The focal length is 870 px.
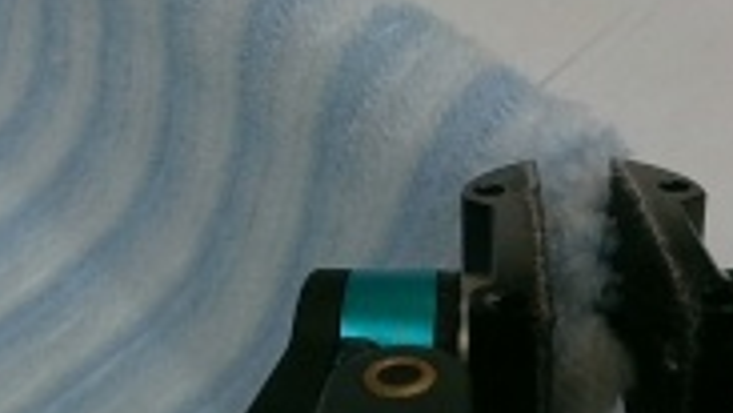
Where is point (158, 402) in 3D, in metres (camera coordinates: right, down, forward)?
(-0.034, 0.032, 0.149)

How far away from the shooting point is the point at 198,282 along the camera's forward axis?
6.15 inches

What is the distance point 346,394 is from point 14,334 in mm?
114

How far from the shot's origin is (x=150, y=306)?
0.160m

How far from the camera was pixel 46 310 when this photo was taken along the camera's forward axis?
0.166 m

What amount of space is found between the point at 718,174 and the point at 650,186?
78mm

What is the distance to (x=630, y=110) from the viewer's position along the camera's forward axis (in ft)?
0.577

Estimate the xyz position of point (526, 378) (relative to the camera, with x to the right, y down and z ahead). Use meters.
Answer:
(0.015, 0.016, 0.078)

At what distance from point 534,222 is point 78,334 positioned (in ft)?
0.336

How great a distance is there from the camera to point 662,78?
180 millimetres

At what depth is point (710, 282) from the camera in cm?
7.9

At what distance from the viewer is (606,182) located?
11.1 centimetres

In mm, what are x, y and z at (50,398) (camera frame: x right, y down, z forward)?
(-53, 33, 156)

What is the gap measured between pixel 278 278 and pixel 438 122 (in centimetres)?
4.7

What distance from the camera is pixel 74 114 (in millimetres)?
178

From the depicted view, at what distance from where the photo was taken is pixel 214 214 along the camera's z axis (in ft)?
0.507

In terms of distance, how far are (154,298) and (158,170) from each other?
23 mm

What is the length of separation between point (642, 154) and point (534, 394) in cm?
10.4
